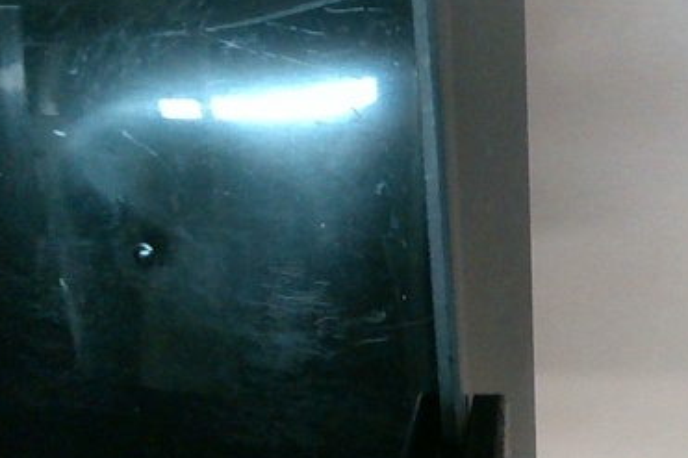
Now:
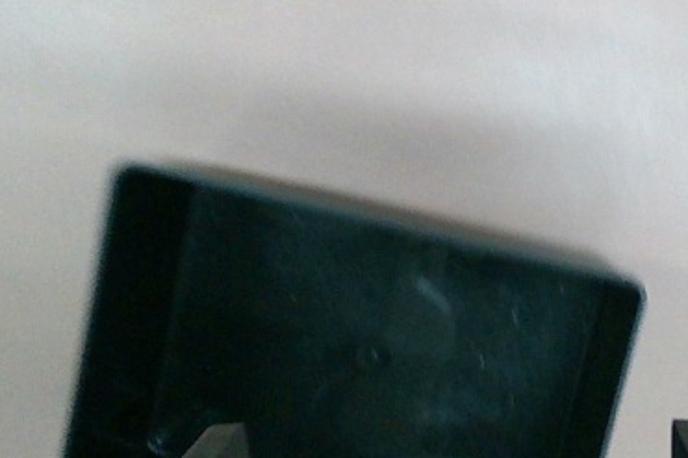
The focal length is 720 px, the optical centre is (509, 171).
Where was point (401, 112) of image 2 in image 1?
out of view
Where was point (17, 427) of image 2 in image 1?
hidden
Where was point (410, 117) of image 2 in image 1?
out of view
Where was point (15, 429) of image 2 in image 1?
hidden
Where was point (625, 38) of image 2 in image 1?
out of view
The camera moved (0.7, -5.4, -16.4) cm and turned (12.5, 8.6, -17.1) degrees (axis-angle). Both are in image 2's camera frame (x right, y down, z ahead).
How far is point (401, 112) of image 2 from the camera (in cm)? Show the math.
Same point in image 1: out of view, so can't triangulate
Depth: about 51.5 cm
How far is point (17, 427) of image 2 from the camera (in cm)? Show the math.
Same point in image 1: hidden, so can't triangulate
Depth: about 54.2 cm
